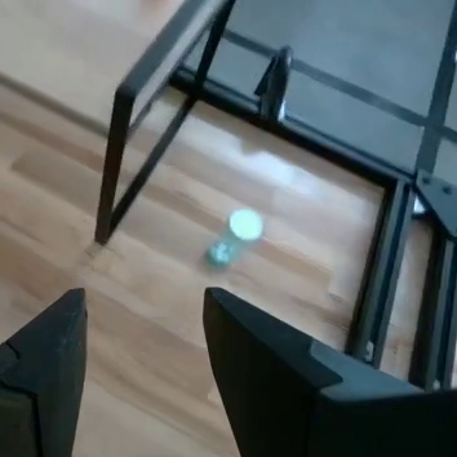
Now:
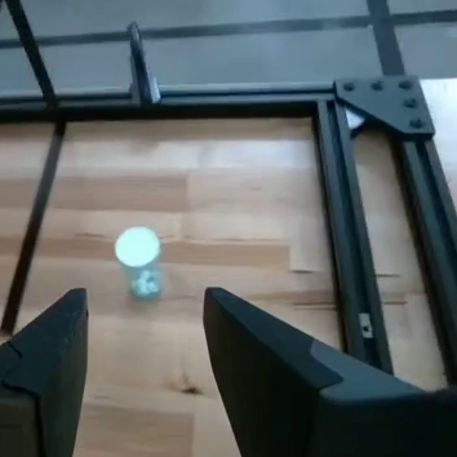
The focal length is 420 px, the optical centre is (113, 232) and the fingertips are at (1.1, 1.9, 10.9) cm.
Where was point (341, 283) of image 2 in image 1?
[362, 316]
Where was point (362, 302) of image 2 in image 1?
[372, 335]
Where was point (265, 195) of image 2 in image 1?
[330, 230]
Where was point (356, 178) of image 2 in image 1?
[403, 250]
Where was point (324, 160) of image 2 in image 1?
[385, 226]
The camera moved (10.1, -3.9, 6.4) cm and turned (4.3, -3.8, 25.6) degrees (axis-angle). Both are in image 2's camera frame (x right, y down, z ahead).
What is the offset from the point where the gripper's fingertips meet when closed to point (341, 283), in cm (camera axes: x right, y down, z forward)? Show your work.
In image 1: (362, 316)
Lens distortion: small
Without the rotation = (362, 316) rotated by (-4.3, 3.8, -25.6) degrees = (423, 223)
Parallax in x = 423 - 341 = 82 px
Pixels from centre = 423 - 113 = 310 px
Depth = (focal length × move right - pixels from centre × move ahead) / parallax = (420 × 10.1 - 310 × 6.4) / 82 = (4242 - 1984) / 82 = 2258 / 82 = 27.5 cm
Right of the camera = (x - centre x) × depth / focal length = (341 - 113) × 27.5 / 420 = 14.9 cm
Down from the camera = (y - centre y) × depth / focal length = (283 - 232) × 27.5 / 420 = 3.3 cm
Offset = (right, down, depth) - fingertips = (14.9, 3.3, 27.5) - (1.1, 1.9, 10.9) = (13.8, 1.4, 16.6) cm
Would the fingertips close on that exact spot? no
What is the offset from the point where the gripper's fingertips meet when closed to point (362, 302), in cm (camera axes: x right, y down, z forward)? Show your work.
In image 1: (372, 335)
Lens distortion: small
Without the rotation = (372, 335) rotated by (-4.3, 3.8, -25.6) degrees = (442, 237)
Parallax in x = 442 - 362 = 80 px
Pixels from centre = 442 - 113 = 329 px
Depth = (focal length × move right - pixels from centre × move ahead) / parallax = (420 × 10.1 - 329 × 6.4) / 80 = (4242 - 2105.6) / 80 = 2136.4 / 80 = 26.7 cm
Right of the camera = (x - centre x) × depth / focal length = (362 - 113) × 26.7 / 420 = 15.8 cm
Down from the camera = (y - centre y) × depth / focal length = (302 - 232) × 26.7 / 420 = 4.5 cm
Offset = (right, down, depth) - fingertips = (15.8, 4.5, 26.7) - (1.1, 1.9, 10.9) = (14.7, 2.6, 15.8) cm
Would the fingertips close on that exact spot? no
